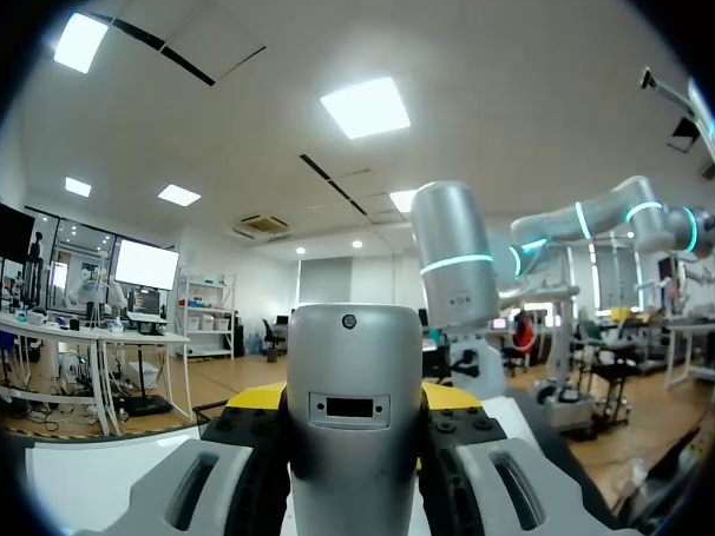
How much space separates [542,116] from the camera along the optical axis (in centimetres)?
146.5

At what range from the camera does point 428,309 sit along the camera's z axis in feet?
0.994

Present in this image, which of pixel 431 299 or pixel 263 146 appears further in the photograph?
pixel 263 146

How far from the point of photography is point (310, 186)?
312.7 centimetres

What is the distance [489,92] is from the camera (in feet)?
4.695

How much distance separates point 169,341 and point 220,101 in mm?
1986

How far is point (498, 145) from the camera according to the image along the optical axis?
6.733ft

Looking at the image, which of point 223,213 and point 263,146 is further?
point 223,213

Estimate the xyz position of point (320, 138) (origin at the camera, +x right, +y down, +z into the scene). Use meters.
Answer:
(-0.365, -1.282, 2.210)

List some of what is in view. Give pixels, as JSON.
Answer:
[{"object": "probe", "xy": [354, 422]}]

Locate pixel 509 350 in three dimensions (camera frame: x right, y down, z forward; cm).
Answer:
(264.4, 141.4, 360.5)

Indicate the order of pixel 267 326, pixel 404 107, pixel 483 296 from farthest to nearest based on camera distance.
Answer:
pixel 267 326, pixel 404 107, pixel 483 296

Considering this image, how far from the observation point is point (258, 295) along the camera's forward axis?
5.689m

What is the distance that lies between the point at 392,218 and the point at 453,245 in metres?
3.967

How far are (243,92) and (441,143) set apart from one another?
190.2 cm

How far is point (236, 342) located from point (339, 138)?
445.9 centimetres

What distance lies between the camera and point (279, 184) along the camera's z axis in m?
3.030

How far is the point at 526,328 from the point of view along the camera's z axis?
11.028 ft
